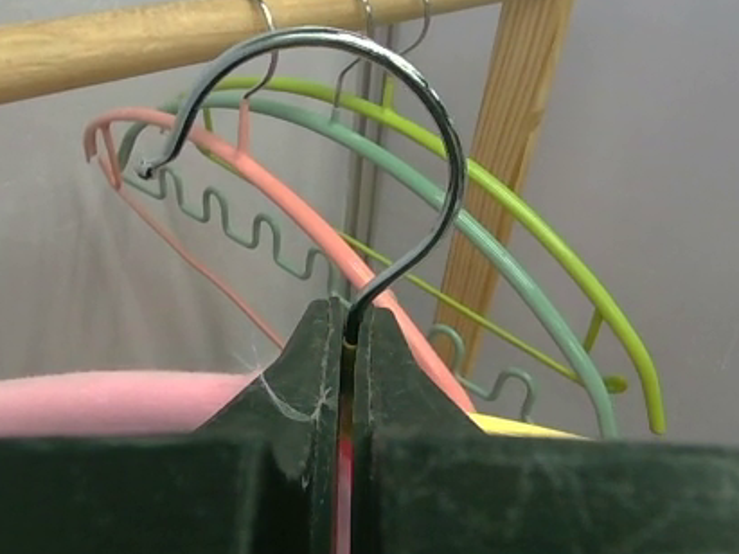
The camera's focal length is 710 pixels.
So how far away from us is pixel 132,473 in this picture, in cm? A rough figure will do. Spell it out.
Three centimetres
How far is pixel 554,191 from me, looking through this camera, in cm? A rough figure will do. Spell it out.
Seventy-one centimetres
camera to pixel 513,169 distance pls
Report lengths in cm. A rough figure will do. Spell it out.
Fifty-three centimetres
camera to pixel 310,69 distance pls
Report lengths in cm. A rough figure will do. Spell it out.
Seventy-two centimetres
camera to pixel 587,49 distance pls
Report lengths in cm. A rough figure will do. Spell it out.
Sixty-three centimetres
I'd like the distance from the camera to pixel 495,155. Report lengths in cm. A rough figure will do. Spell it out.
Fifty-three centimetres
